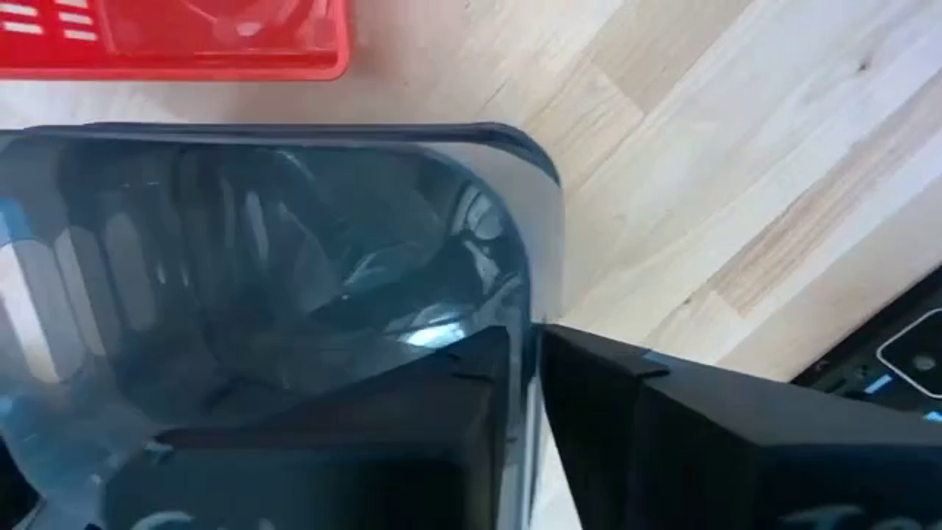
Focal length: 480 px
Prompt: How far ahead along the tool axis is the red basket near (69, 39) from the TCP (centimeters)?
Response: 15.4 centimetres

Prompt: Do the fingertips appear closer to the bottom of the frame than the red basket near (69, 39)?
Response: yes

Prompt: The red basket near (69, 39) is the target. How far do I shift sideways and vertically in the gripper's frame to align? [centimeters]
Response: 20.5 centimetres to the left, then 8.2 centimetres up

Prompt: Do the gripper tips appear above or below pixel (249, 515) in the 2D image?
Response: above

